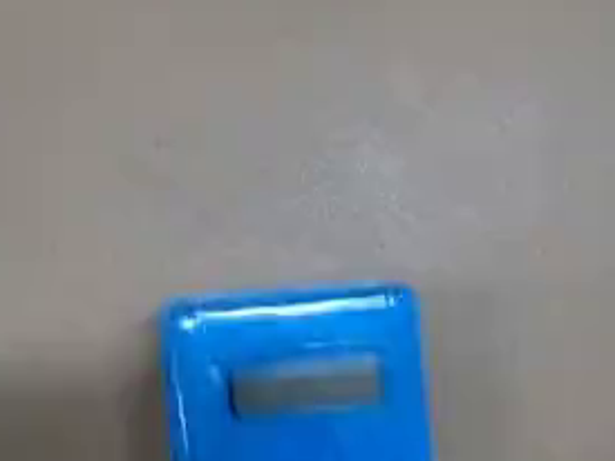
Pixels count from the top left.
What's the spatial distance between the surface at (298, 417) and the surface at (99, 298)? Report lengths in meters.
0.063 meters
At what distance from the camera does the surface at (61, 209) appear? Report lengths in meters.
0.205 meters
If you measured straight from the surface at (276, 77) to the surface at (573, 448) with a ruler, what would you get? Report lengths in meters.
0.115 meters
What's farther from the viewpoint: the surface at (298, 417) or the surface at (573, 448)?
the surface at (573, 448)
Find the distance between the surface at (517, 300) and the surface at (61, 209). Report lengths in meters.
0.111 meters
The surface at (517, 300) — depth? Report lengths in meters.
0.210 meters
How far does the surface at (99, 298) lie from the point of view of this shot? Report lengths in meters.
0.204 meters
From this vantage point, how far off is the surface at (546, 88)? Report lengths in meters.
0.216 meters
